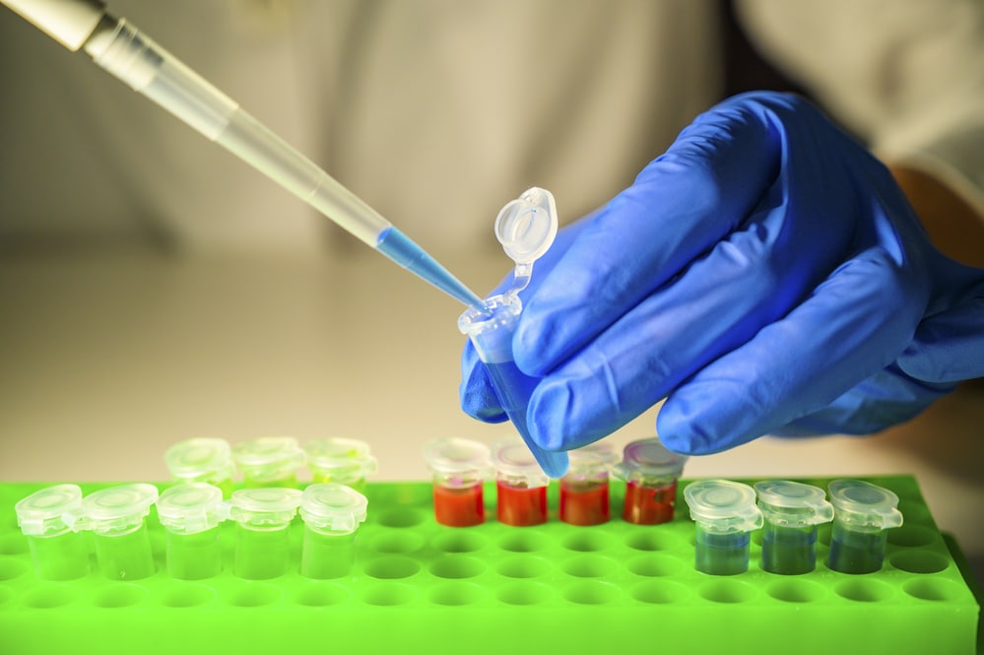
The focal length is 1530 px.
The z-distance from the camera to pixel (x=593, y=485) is 32.7 cm.
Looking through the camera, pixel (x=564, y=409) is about 29.3 cm away.
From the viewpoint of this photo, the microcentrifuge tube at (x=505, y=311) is 29.8 cm away.
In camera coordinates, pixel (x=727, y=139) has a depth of 32.2 cm.
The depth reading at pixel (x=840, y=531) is 30.5 cm.
